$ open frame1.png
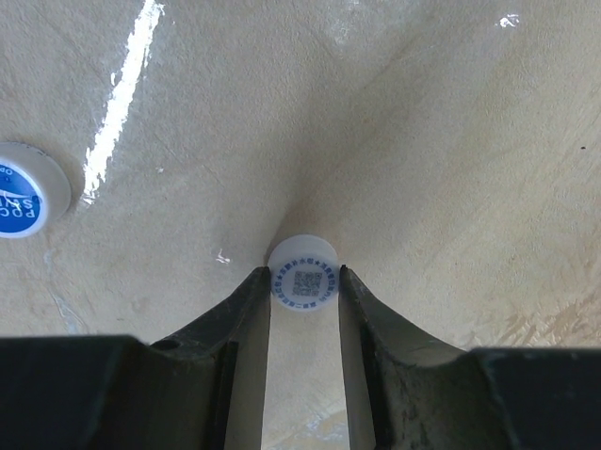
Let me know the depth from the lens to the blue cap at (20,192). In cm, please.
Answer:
The blue cap at (20,192) sits about 12.0 cm away.
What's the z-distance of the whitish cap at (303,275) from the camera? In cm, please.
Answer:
The camera is 14.4 cm from the whitish cap at (303,275).
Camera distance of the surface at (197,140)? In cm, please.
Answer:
The camera is 13.2 cm from the surface at (197,140).
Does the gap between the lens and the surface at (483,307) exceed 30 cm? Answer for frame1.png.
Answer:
no
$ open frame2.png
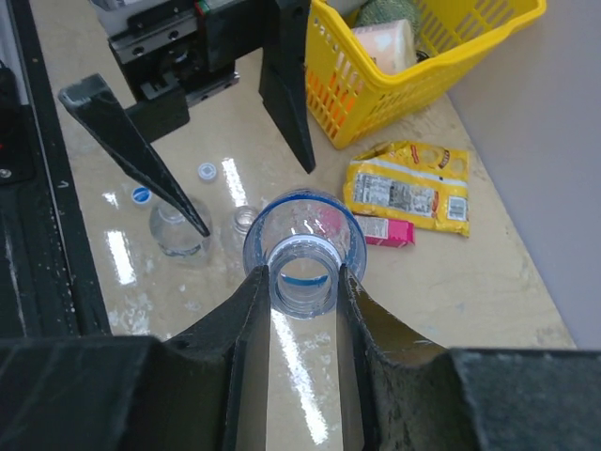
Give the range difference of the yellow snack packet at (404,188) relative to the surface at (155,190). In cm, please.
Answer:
It's 40.3 cm farther away.
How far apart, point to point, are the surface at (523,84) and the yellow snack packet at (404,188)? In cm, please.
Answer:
I'd say 25.3 cm.
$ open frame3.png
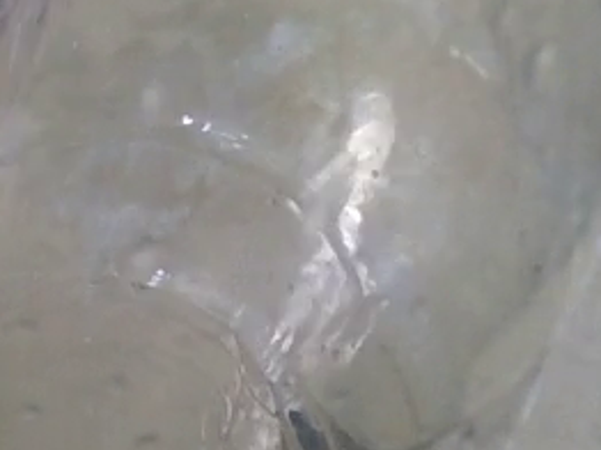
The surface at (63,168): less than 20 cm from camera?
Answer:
no
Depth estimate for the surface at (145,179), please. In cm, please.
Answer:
Approximately 26.8 cm.
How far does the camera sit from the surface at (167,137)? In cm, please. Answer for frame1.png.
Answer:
It's 13.1 cm away.
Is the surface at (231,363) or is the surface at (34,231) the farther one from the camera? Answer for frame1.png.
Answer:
Probably the surface at (34,231).
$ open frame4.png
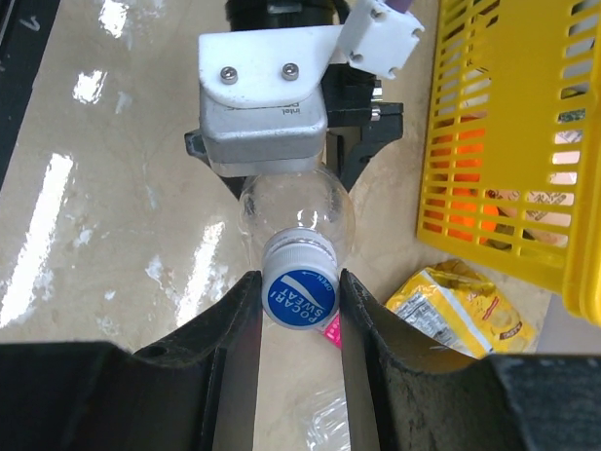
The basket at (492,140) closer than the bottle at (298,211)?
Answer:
no
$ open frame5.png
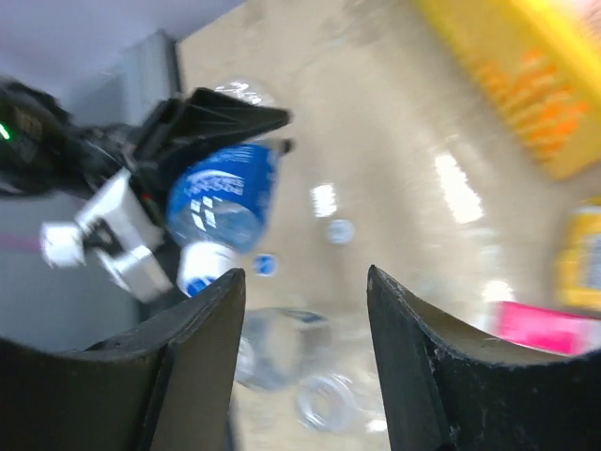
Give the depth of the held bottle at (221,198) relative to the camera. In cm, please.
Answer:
Roughly 23.3 cm from the viewpoint.
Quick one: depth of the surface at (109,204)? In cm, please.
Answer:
Somewhere near 24.1 cm.
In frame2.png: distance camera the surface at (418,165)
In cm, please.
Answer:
Its depth is about 64.9 cm.
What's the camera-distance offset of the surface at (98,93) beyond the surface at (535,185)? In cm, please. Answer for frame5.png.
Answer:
by 30.8 cm
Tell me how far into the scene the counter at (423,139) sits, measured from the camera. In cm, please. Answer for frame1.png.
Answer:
Around 13.9 cm.
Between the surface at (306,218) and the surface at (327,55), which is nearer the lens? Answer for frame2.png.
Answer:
The surface at (306,218) sits closer.
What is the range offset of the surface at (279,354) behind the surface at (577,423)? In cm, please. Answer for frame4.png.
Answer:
That's about 40.0 cm.
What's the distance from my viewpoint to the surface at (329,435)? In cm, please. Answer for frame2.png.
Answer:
Roughly 52.9 cm.
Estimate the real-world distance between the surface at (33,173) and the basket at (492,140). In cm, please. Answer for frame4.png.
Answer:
approx 41.7 cm
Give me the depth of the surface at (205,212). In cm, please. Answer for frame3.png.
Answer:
Somewhere near 26.5 cm.
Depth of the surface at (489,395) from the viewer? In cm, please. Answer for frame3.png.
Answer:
Its depth is about 24.9 cm.
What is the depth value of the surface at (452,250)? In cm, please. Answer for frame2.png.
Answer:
65.0 cm from the camera.
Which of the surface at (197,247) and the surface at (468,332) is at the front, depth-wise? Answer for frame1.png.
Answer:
That's the surface at (197,247).
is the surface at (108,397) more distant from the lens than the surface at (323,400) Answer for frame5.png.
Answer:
no
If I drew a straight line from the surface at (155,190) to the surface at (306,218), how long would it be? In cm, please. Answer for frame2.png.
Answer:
Just about 10.9 cm.
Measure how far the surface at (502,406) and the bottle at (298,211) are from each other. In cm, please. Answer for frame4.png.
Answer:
I get 13.3 cm.
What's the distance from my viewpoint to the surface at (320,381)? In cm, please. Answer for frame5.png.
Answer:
That's 43.3 cm.
